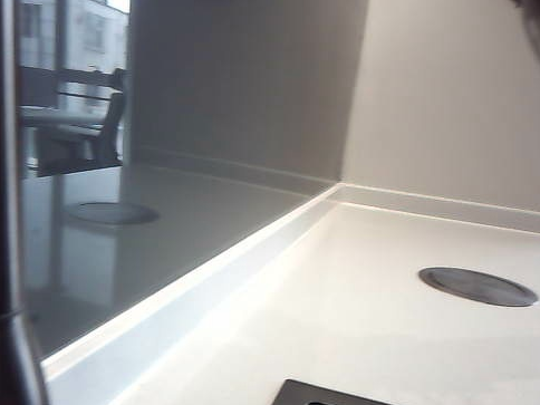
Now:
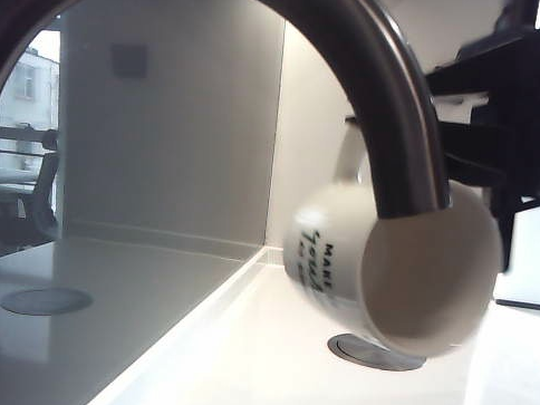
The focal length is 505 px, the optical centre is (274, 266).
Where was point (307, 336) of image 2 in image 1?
[393, 265]
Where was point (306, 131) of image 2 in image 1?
[396, 50]
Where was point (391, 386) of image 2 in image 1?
[498, 321]
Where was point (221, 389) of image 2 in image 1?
[300, 306]
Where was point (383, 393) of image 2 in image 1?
[490, 326]
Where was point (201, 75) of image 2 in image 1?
out of view
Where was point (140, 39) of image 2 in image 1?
out of view
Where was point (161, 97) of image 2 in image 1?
out of view
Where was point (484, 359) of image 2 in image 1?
out of view
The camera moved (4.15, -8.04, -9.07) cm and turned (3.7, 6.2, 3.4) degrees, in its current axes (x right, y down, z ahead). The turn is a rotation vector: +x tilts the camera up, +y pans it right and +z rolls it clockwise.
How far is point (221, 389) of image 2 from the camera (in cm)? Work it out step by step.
Match in image 1: (300, 306)
Lens distortion: small
Without the rotation = (300, 306) rotated by (-3.7, -6.2, -3.4) degrees = (249, 339)
Shift in y = 339 − 389 = -50 px
Pixels from centre = 339 − 266 = 73 px
Depth = (focal length × move down − pixels from centre × move ahead) / shift = (505 × (-8.04) − 73 × (-9.07)) / (-50) = (-4060.2 − (-662.11)) / (-50) = -3398.09 / (-50) = 68.0 cm
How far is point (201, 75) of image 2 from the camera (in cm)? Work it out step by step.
Match in image 1: out of view, so can't triangulate
Estimated depth ≈ 72.8 cm
